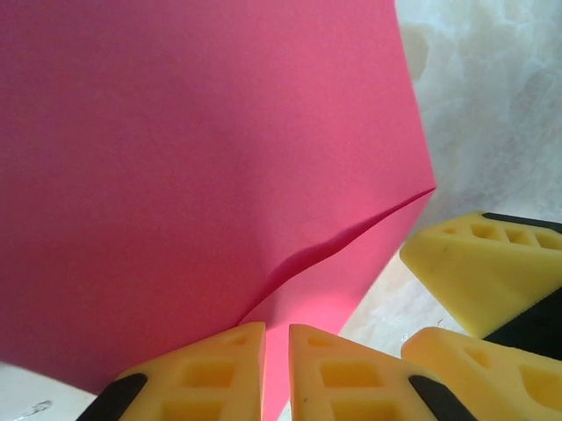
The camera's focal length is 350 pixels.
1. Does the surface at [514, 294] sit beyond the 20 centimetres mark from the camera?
no
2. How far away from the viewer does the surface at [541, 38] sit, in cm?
14.3 centimetres
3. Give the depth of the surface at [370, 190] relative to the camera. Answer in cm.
11.6 centimetres
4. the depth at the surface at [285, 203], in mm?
94 millimetres
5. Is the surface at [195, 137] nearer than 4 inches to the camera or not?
yes
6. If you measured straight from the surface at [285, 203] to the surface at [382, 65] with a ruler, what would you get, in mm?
49 millimetres
